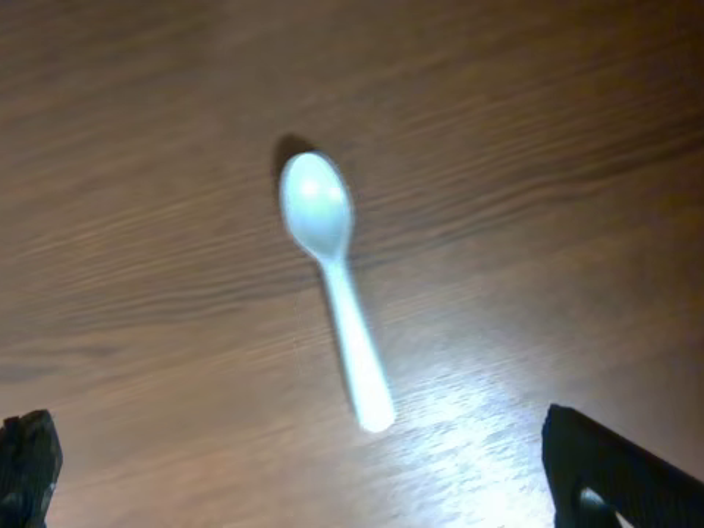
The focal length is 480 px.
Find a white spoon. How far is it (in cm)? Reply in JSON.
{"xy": [314, 195], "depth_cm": 24.3}
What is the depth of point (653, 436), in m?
0.284
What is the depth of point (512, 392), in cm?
27.6
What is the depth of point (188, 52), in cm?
23.9
